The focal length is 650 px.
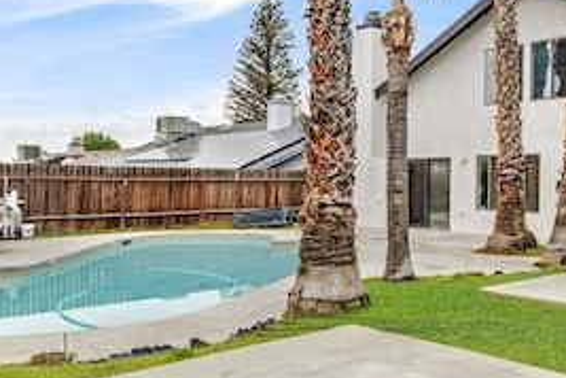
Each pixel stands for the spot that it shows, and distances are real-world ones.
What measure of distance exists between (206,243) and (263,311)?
9195 millimetres

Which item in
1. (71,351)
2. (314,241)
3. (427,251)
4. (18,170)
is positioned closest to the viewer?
(71,351)

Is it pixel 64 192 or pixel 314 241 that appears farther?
pixel 64 192

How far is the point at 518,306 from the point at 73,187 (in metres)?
14.6

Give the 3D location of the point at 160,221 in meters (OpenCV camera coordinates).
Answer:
(-3.55, 0.97, 20.17)

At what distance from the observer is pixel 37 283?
1176 centimetres

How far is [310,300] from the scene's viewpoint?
709 centimetres

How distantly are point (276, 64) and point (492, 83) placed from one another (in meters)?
28.3

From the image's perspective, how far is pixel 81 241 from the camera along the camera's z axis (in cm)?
1592

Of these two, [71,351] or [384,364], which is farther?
[71,351]

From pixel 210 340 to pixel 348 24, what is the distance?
3654 mm

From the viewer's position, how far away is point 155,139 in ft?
117

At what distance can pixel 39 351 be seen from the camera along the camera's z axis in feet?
20.3

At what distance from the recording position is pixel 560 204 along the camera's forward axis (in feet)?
35.2

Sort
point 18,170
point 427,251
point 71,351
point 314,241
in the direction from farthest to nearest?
point 18,170
point 427,251
point 314,241
point 71,351

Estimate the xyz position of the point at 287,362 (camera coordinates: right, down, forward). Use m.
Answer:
(0.05, 1.30, 4.95)

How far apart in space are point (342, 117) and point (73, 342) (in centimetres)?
353

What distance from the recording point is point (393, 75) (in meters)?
9.59

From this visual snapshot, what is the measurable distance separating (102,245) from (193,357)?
10.6 meters

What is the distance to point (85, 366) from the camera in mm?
5406

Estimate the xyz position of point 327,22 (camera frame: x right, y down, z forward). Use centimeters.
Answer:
(51, -181, 709)

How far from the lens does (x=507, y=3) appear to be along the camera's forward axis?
12.4 m
